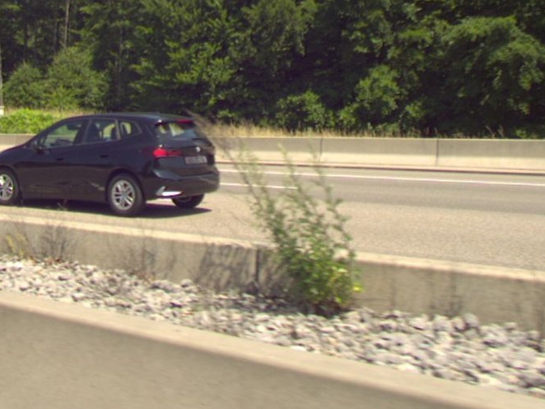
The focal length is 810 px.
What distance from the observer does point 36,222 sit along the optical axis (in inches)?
446

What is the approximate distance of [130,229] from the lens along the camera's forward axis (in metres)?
10.9

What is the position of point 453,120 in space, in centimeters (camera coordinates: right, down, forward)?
(873, -416, 4288)

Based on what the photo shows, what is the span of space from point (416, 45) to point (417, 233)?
119ft

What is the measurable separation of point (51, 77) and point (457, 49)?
111ft

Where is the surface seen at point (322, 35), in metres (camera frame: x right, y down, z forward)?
(2.49, -8.39, 42.14)

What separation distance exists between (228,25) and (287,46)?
3.32 metres

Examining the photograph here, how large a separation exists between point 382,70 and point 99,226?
3247cm

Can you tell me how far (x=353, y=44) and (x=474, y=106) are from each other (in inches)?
249

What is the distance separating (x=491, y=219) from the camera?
12.6m

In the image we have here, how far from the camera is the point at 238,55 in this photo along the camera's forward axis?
4350 cm

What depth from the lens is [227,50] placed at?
43896 millimetres

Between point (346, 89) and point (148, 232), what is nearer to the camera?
point (148, 232)

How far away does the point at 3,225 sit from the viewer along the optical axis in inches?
437

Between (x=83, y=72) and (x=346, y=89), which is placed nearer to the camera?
(x=346, y=89)

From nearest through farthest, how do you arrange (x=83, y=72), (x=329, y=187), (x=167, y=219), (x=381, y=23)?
(x=329, y=187)
(x=167, y=219)
(x=381, y=23)
(x=83, y=72)

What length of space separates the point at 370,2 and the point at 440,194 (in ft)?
87.1

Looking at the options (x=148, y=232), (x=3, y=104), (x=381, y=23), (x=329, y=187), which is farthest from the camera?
(x=381, y=23)

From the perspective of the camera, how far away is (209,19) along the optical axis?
44.9m

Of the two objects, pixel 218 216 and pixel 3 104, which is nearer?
pixel 218 216

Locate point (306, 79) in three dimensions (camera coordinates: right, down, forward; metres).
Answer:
(1.77, -6.66, 45.29)

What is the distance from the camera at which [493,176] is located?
846 inches

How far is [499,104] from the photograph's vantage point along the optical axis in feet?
132
